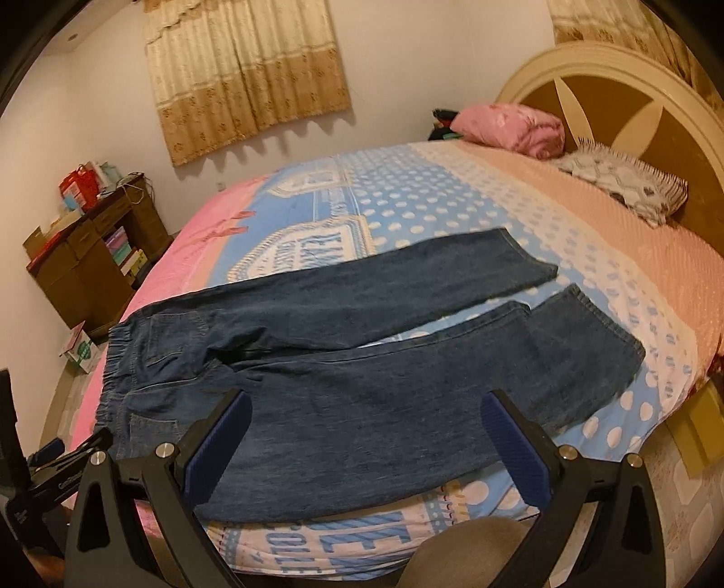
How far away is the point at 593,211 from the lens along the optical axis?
597mm

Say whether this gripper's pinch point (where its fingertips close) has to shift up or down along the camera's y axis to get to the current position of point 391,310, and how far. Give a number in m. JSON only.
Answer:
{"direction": "up", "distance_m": 0.037}

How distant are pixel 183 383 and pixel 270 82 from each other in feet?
7.06

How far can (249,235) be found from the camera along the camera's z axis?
28.50 inches

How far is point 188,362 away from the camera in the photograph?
1.232 ft

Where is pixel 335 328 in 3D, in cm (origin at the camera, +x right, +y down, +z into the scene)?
(-4.5, 2.5, 42.5)

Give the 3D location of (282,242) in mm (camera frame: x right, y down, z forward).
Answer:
(-208, -176, 667)

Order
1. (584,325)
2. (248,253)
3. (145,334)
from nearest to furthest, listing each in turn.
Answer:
1. (584,325)
2. (145,334)
3. (248,253)

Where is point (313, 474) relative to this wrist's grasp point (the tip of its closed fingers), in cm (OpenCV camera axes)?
(-5.8, 14.6, 13.9)

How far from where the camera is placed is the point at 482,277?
1.504ft

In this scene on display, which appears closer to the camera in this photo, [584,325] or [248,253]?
[584,325]

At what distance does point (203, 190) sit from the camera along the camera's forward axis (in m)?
1.95

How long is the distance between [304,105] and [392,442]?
7.314 ft

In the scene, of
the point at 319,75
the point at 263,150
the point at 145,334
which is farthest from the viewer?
the point at 263,150

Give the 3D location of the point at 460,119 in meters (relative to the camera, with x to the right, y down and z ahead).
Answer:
(0.558, -1.120, 1.260)

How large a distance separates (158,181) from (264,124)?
1.09m

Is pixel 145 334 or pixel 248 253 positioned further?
pixel 248 253

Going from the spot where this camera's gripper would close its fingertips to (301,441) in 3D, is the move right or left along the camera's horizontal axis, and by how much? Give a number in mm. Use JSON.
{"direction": "left", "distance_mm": 77}

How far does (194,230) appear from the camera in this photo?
0.85 meters

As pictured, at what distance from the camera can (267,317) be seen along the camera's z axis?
0.45m

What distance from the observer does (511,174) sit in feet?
2.81

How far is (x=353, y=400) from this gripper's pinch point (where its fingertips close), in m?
0.21

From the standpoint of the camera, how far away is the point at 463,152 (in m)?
1.14

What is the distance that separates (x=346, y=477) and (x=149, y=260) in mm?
2475

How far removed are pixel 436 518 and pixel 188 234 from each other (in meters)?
1.07

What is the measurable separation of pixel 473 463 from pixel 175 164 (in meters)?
2.59

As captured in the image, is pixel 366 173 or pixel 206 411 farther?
pixel 366 173
